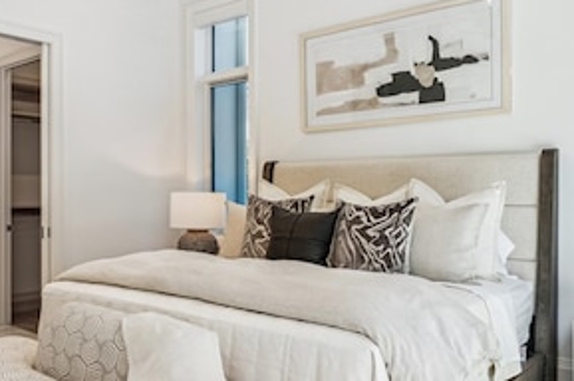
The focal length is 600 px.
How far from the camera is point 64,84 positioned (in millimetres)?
4160

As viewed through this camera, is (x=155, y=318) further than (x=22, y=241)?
No

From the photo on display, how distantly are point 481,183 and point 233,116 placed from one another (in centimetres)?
217

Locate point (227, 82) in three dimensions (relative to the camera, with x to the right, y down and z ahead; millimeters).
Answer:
(-507, -882, 4862)

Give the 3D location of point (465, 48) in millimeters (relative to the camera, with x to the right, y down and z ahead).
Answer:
(1000, -813, 3602)

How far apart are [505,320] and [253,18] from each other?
2.89m

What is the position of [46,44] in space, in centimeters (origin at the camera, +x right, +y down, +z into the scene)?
(-172, -104, 408)

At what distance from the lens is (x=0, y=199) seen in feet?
15.6

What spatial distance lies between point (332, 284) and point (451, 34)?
2.10 metres

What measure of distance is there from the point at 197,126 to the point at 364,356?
350 centimetres

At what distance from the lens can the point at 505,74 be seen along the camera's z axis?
11.4 feet

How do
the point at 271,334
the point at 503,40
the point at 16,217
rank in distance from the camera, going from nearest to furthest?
the point at 271,334, the point at 503,40, the point at 16,217

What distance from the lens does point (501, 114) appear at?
3.50 meters

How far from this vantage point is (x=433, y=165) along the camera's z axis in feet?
11.6

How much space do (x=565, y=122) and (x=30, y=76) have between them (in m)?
4.27

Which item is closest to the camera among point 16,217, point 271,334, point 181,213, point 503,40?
point 271,334

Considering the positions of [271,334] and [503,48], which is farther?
[503,48]

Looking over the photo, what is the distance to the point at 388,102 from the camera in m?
3.90

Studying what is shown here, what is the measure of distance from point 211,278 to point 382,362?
81cm

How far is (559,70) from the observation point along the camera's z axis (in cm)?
334

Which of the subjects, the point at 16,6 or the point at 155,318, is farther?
the point at 16,6

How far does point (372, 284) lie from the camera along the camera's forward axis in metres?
2.17

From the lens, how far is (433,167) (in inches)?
139
